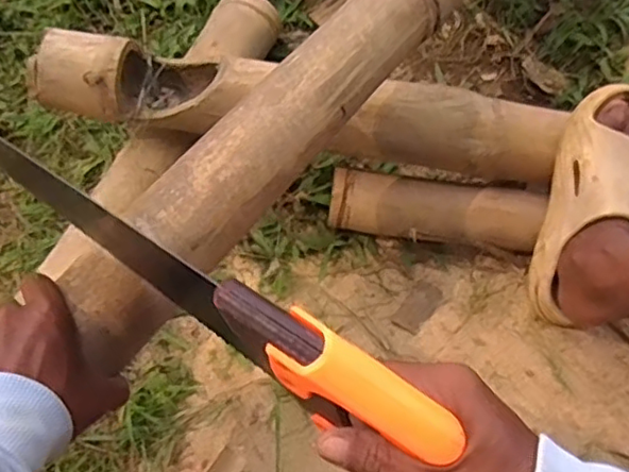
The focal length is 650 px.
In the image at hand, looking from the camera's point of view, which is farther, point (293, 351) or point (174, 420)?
point (174, 420)

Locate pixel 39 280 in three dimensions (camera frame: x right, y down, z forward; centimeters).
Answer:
(-18.6, 3.0, 44.3)

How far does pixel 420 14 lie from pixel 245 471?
1.542ft

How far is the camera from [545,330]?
29.36 inches

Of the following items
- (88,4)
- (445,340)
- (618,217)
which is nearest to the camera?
(618,217)

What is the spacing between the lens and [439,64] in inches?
35.10

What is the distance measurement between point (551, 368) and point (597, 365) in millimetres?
53

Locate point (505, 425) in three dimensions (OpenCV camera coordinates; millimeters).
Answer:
(91, 91, 313)

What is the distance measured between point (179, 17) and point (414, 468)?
74.5 cm

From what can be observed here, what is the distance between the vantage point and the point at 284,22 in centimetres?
89.6

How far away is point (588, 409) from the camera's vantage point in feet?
2.32

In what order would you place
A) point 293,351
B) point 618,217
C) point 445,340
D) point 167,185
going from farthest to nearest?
point 445,340, point 618,217, point 167,185, point 293,351

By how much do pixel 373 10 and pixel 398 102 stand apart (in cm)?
15.9

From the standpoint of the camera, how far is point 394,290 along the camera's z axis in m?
0.77

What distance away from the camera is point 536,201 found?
2.443 feet

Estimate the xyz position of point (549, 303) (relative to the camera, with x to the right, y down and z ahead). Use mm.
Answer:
(262, 75, 729)

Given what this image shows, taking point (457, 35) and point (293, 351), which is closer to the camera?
point (293, 351)

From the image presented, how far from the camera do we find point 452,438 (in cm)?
31.1

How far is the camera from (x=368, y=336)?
28.79 inches

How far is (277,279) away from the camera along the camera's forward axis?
763 millimetres

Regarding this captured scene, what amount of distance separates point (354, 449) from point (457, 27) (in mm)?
725

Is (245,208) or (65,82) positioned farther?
(65,82)

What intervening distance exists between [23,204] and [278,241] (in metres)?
0.31
